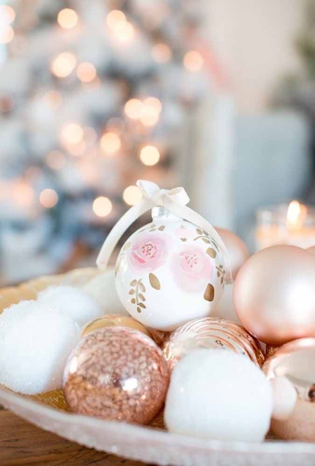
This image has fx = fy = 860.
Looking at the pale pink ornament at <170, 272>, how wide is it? ~0.083 m
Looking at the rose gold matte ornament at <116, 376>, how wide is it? ~0.067 m
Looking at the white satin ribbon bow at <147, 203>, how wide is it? ~0.099 m
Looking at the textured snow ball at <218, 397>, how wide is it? ~0.064 m
